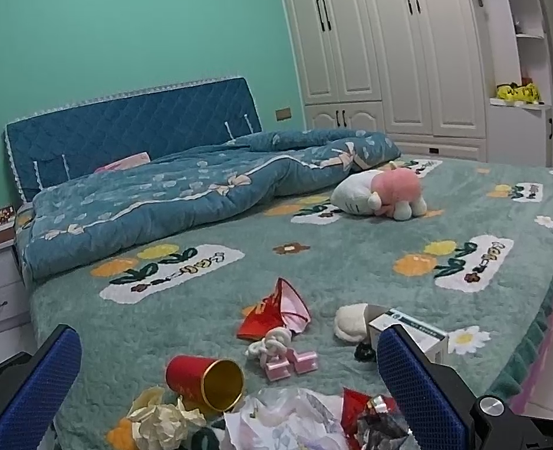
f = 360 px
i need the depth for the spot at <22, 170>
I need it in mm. It's about 1680 mm away.
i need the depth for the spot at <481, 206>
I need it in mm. It's about 920 mm away.
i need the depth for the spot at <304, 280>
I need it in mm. It's about 707 mm away.
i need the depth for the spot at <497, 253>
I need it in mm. It's about 650 mm away.
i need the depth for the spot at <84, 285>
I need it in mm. It's about 797 mm away.
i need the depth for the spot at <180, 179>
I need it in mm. It's about 1406 mm away.
